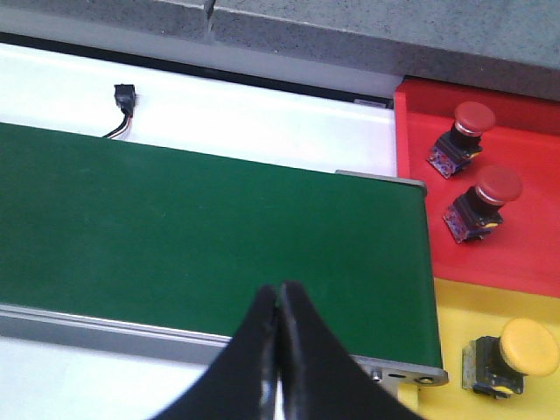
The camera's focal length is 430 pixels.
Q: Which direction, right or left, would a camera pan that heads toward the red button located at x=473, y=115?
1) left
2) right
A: 2
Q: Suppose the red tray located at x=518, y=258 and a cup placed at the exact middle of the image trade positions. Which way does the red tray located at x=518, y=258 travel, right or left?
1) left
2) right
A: 1
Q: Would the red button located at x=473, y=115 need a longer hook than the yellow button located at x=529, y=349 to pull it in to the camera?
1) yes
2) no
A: 1
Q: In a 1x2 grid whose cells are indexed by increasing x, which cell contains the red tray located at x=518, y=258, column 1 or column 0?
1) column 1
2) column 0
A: 1
